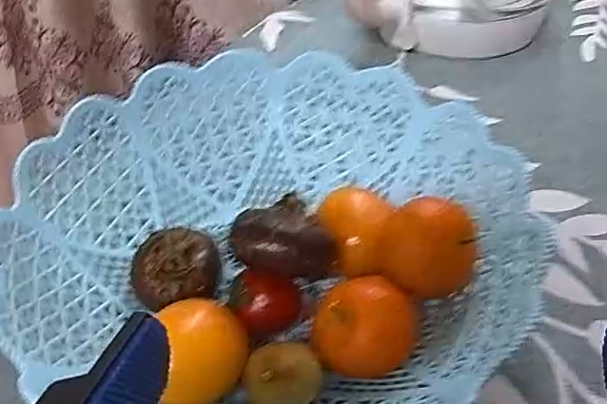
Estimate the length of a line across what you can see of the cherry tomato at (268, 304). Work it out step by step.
Physical span ≈ 2.6 cm
Opposite edges: (244, 270), (285, 327)
Span in the image = √((285 − 244)² + (327 − 270)²) = 70 px
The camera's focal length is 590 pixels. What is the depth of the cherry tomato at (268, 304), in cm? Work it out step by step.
Depth = focal length × physical span ÷ span in the image = 590 × 2.6 ÷ 70 = 21.9 cm
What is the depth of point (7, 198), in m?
1.032
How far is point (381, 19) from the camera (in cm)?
41.4
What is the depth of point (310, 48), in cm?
43.5
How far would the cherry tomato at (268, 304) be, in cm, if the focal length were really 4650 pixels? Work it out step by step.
Depth = focal length × physical span ÷ span in the image = 4650 × 2.6 ÷ 70 = 172.7 cm
